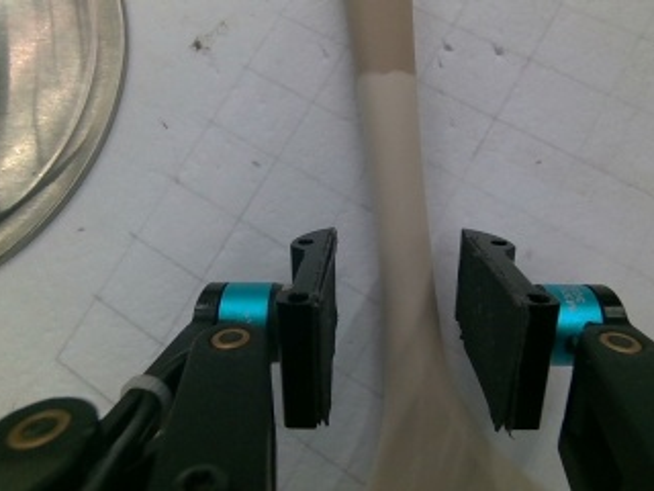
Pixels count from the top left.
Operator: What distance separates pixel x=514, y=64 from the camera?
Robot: around 11.9 cm
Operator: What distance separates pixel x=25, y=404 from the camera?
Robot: around 12.7 cm
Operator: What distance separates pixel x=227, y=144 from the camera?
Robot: around 13.0 cm
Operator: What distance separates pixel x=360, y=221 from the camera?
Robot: around 11.9 cm
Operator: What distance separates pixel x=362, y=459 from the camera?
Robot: around 10.8 cm
